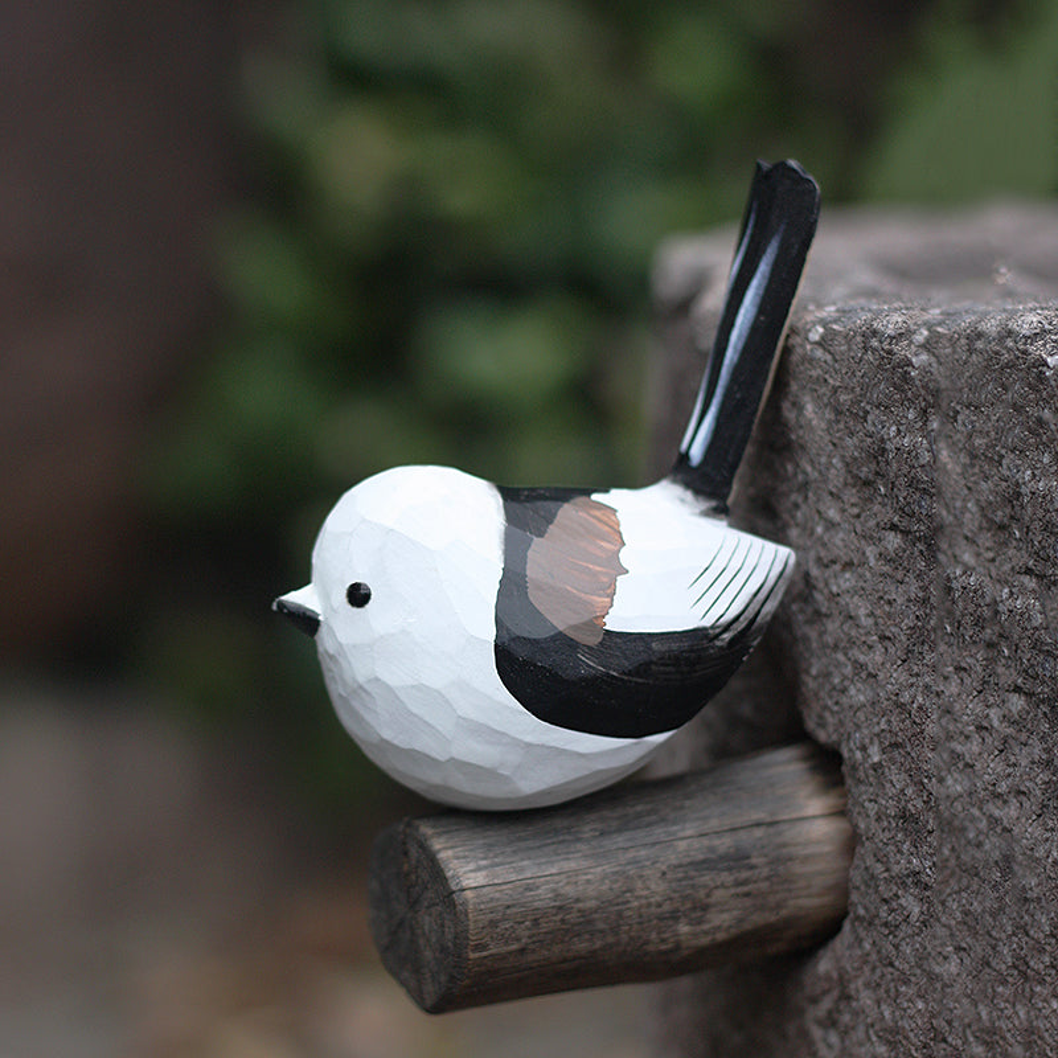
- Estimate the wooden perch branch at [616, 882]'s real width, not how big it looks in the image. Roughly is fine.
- That'd be about 3 cm.
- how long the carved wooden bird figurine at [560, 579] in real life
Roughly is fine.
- I make the carved wooden bird figurine at [560, 579] about 11 cm.
